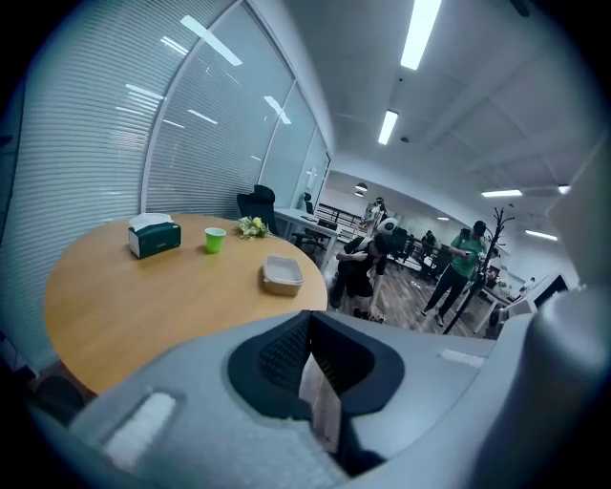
### Not the pixel distance, the real one: how far is the spot at 174,247 from the spot at 219,191, in centimeters? Answer in JSON.
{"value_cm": 85.2}

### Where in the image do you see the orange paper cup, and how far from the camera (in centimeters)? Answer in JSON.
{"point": null, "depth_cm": null}

### Find the green cup and give the pixel. Answer in JSON.
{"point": [215, 239]}

